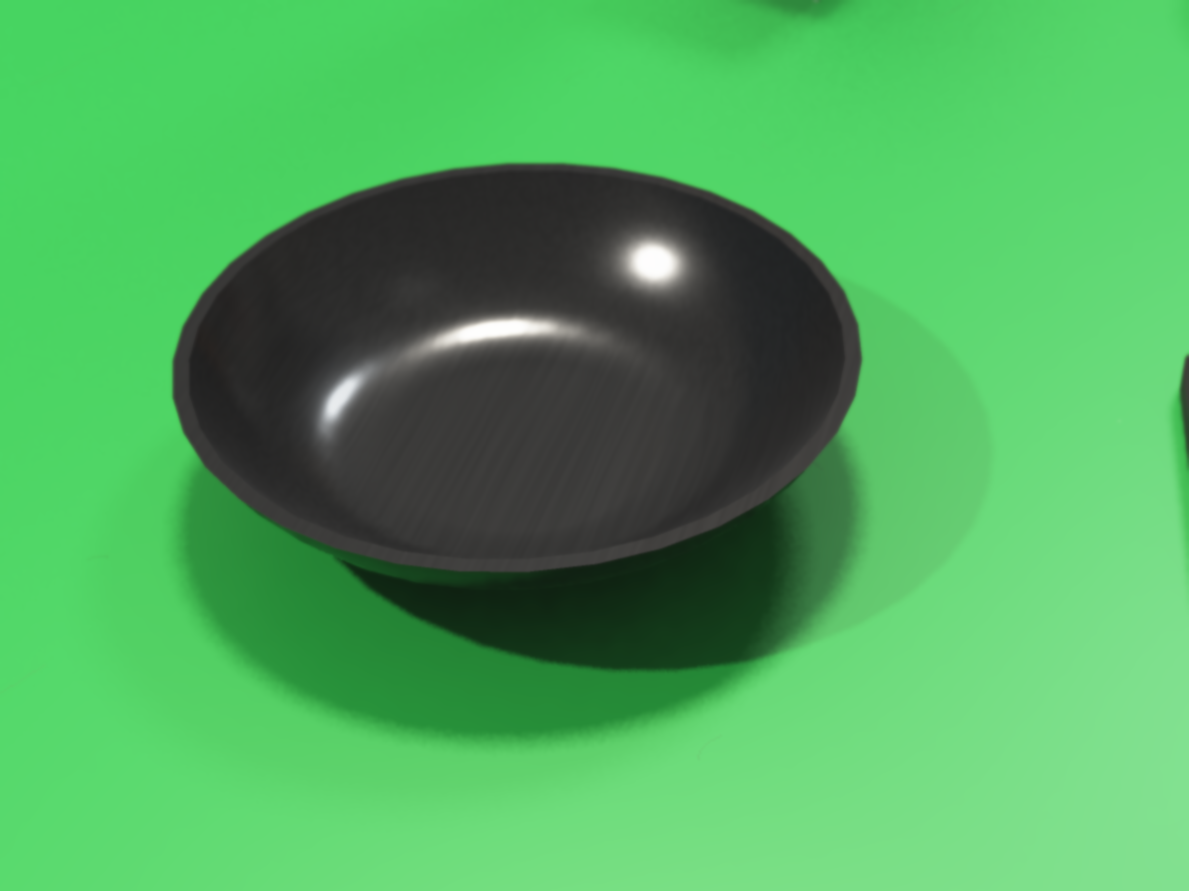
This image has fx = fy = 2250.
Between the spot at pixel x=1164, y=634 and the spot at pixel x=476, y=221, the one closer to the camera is the spot at pixel x=1164, y=634.
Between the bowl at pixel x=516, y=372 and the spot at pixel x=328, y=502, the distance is 5 cm.
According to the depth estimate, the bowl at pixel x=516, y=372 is 43 cm from the camera.
